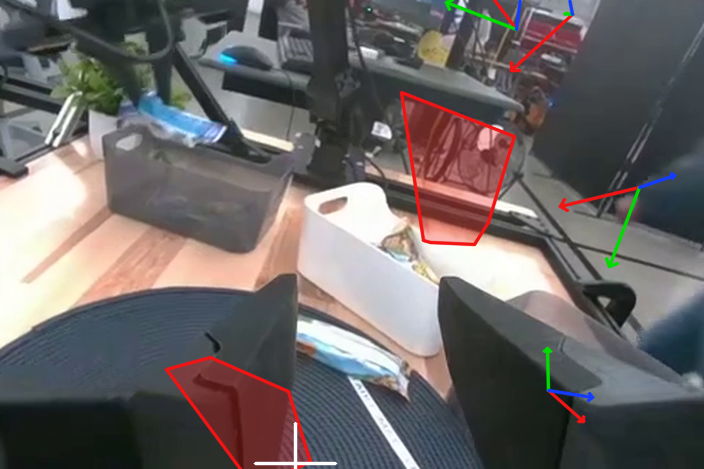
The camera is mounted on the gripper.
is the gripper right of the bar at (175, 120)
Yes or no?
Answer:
Yes
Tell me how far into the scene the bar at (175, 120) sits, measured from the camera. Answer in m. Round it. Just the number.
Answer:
0.43
